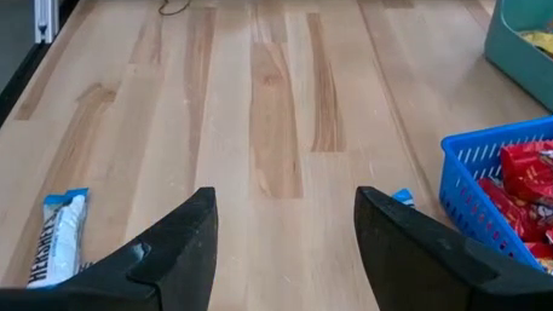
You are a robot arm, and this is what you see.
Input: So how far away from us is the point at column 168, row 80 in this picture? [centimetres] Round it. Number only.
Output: 40
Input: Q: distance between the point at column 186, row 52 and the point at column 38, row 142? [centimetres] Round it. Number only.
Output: 18
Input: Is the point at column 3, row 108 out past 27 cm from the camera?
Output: Yes.
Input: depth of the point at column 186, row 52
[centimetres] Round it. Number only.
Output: 43
